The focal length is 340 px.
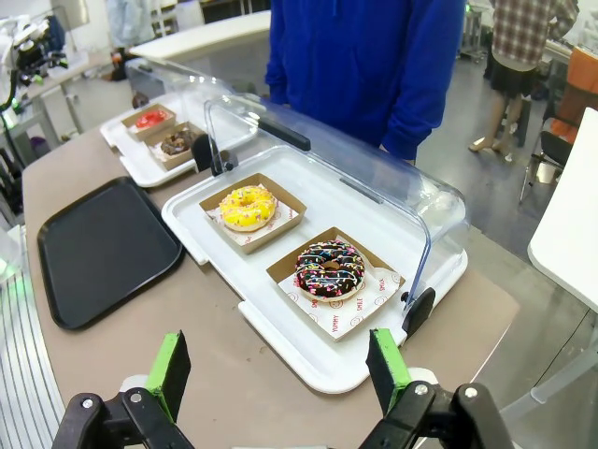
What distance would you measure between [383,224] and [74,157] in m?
0.86

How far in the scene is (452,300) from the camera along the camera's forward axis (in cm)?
43.8

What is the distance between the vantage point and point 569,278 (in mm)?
436

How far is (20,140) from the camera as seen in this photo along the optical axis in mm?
1666

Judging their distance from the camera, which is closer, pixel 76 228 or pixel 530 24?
pixel 76 228

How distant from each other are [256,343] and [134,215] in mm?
371

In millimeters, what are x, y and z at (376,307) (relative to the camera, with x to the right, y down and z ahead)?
(98, 97, 415)

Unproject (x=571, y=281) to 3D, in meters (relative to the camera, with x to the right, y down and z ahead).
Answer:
(0.458, 0.083, 0.432)

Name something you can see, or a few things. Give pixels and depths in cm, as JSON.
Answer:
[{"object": "yellow-iced donut", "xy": [248, 207], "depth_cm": 54.5}, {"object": "black tray", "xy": [101, 251], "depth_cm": 54.4}, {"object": "sprinkled chocolate donut", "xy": [329, 267], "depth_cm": 44.3}]

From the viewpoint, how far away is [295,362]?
0.37 m

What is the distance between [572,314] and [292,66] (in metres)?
1.62

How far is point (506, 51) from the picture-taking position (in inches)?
65.81

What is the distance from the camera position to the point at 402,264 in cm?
48.5

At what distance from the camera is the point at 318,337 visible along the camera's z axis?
411 mm

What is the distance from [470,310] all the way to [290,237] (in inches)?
11.71

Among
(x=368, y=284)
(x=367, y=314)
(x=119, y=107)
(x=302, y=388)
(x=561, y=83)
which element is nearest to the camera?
(x=302, y=388)

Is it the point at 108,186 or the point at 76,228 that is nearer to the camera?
the point at 76,228

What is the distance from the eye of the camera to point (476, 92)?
323.6cm
